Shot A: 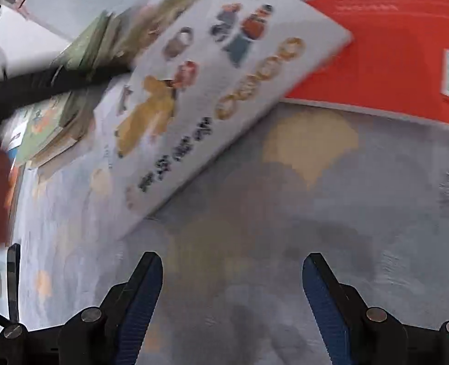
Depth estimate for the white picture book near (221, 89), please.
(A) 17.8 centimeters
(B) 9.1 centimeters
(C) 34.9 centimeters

A

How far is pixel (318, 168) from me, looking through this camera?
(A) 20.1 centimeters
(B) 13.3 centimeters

B

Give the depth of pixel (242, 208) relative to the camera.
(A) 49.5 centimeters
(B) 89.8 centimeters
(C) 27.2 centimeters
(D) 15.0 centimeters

D

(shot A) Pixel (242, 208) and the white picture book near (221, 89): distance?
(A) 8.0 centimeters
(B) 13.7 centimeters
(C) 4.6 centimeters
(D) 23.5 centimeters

A

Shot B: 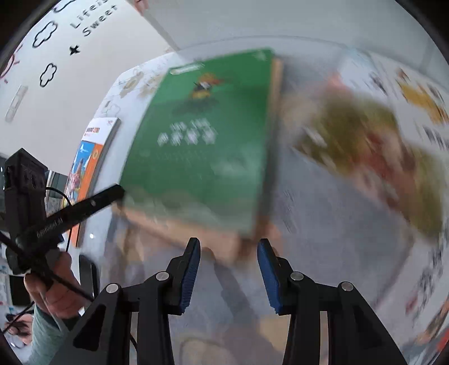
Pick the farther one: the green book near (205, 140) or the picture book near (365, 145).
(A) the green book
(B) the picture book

A

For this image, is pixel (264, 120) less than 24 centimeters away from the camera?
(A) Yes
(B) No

A

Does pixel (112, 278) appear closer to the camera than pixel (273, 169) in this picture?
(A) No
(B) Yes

A

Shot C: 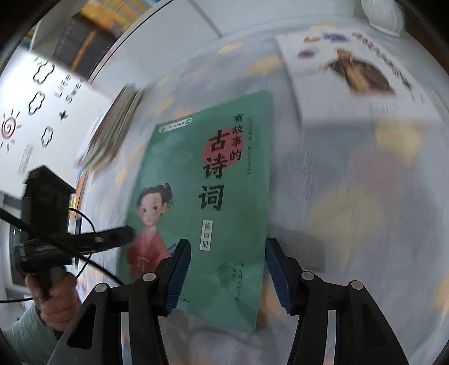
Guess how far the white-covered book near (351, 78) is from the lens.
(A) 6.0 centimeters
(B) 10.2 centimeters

B

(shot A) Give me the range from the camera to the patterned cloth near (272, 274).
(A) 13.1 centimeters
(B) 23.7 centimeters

A

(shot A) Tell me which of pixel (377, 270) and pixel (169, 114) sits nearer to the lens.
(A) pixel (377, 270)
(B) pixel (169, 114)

A

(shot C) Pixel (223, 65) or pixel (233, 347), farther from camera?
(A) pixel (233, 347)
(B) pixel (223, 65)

B

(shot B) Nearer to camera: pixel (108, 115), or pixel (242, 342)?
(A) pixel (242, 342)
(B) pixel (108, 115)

A

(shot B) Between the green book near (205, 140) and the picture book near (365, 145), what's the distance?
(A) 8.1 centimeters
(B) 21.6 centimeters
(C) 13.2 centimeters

C

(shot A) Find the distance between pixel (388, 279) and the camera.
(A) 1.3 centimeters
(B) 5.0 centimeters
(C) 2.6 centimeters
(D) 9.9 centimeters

D

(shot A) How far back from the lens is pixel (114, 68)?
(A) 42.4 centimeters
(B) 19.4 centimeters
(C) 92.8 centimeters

B

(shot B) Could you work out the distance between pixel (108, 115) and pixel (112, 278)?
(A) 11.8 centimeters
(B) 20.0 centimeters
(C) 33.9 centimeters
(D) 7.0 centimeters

C

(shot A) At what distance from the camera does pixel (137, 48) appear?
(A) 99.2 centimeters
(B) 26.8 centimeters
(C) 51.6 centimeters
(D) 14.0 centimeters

B

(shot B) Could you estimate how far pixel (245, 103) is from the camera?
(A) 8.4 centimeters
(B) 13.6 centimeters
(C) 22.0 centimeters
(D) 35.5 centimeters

B

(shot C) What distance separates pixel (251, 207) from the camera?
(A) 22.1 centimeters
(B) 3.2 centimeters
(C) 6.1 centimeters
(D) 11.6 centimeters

D

